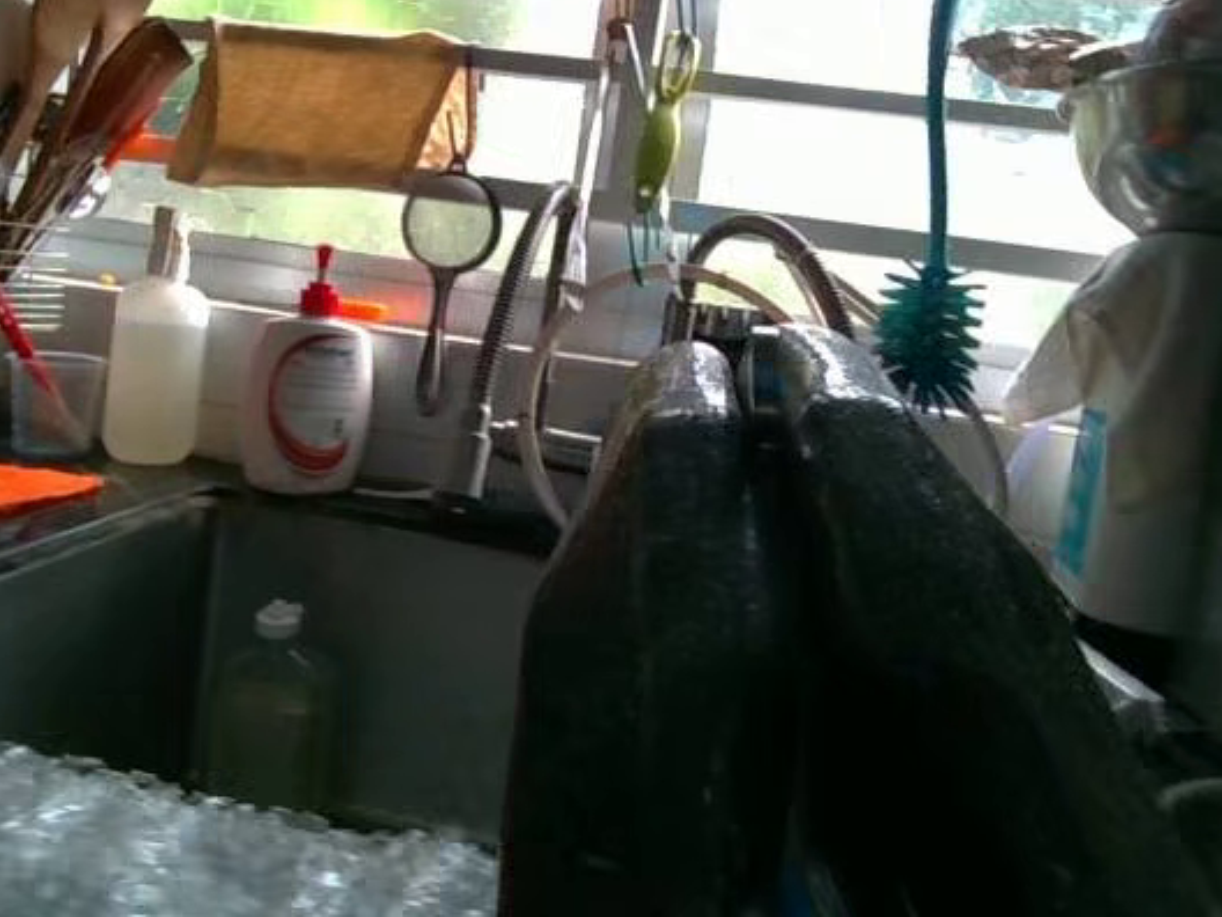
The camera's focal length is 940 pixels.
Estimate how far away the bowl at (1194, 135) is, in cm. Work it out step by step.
Physical size ≈ 9.5 cm
Edge pixels: (1194, 61), (1194, 230)
Apparent size = 230 - 61 = 169 px
Distance from the camera = focal length × physical size / apparent size = 940 × 9.5 / 169 = 52.8 cm
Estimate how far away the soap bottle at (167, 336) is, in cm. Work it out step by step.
Physical size ≈ 6.6 cm
Edge pixels: (115, 331), (204, 341)
Apparent size = √((204 - 115)² + (341 - 331)²) = 90 px
Distance from the camera = focal length × physical size / apparent size = 940 × 6.6 / 90 = 68.9 cm
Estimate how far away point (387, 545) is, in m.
0.677
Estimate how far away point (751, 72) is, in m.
0.733
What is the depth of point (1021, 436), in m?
0.647
